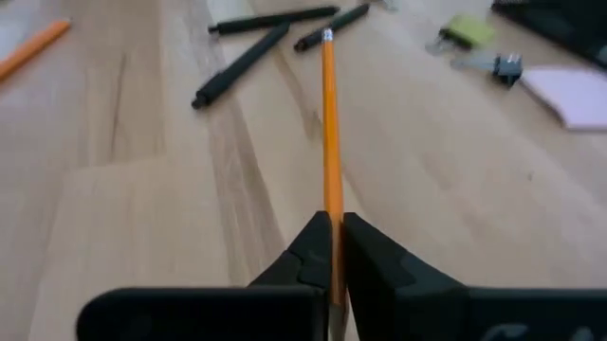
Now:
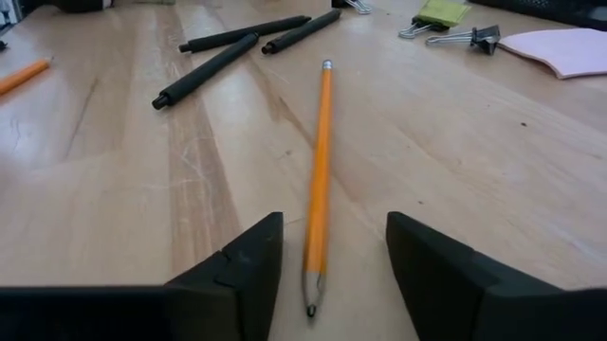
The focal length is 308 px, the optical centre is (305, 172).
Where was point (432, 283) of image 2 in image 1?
on the gripper
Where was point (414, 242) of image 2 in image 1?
on the gripper
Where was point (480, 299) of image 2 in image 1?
on the gripper
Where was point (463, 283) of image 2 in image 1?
on the gripper
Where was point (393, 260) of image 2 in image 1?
on the gripper
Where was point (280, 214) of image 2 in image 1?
on the gripper
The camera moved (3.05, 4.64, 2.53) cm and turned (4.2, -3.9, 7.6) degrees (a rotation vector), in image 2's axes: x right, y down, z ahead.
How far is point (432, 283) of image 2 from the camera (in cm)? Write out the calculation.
Match in image 1: it moves with the camera, so can't triangulate
Estimated depth ≈ 7.5 cm
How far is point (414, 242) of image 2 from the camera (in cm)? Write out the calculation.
Match in image 1: it moves with the camera, so can't triangulate
Estimated depth ≈ 8.3 cm
